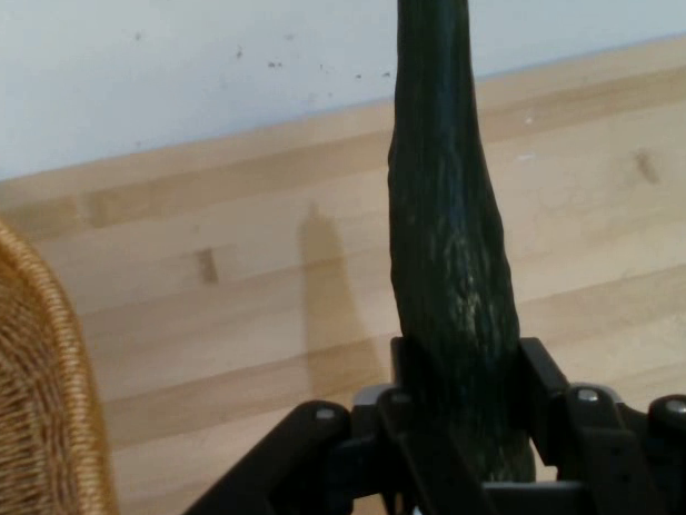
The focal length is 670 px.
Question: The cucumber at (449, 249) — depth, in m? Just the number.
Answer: 0.166

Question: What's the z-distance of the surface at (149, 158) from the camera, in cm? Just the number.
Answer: 40.7

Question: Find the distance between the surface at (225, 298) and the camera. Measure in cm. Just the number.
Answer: 36.6

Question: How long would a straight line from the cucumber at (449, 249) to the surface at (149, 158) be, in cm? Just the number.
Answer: 28.6

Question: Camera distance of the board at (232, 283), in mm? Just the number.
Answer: 370

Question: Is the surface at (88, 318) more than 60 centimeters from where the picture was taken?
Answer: no

